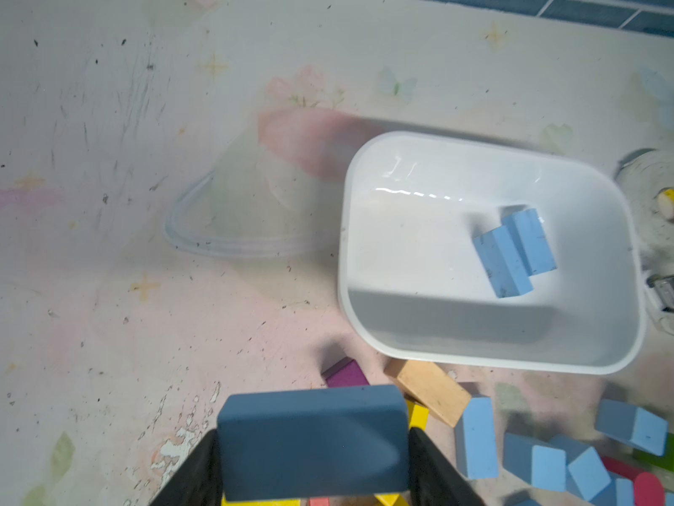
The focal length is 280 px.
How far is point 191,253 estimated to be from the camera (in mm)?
245

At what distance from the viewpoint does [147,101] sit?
10.59 inches

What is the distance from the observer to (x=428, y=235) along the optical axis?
0.29 metres

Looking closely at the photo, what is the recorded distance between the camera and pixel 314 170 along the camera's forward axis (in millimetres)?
285

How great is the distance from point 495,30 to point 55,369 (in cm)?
55.5

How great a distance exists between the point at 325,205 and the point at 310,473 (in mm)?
221

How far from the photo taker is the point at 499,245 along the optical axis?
0.912ft

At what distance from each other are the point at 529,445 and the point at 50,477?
0.38m

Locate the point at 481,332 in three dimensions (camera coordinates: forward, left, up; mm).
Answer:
(279, -136, -71)

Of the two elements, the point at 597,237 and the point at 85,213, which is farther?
the point at 597,237

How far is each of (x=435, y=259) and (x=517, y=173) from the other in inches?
3.96

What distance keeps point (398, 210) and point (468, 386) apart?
16.7cm

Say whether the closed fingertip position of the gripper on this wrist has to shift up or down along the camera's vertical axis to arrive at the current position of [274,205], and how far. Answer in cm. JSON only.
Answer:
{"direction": "up", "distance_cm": 9.7}

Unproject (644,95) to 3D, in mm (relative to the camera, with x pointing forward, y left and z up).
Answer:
(390, -371, 178)

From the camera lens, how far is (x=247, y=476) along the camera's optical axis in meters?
0.08

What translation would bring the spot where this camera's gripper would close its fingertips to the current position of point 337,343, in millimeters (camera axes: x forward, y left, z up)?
(159, -7, -21)

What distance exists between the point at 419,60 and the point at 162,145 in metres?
0.29

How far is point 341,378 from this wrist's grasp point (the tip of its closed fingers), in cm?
13.2

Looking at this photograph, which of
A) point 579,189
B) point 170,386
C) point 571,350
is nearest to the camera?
point 170,386

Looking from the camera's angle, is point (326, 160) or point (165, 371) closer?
point (165, 371)

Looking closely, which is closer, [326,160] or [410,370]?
[410,370]

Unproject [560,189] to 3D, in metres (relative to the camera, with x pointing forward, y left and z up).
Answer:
(0.288, -0.207, 0.055)

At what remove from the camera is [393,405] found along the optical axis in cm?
8.9

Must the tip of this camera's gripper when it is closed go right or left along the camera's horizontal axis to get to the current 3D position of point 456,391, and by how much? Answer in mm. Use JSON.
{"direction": "right", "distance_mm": 104}

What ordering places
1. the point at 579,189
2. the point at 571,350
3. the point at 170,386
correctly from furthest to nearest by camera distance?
the point at 579,189 → the point at 571,350 → the point at 170,386

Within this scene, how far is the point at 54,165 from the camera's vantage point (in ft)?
0.78

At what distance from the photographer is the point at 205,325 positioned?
0.23m
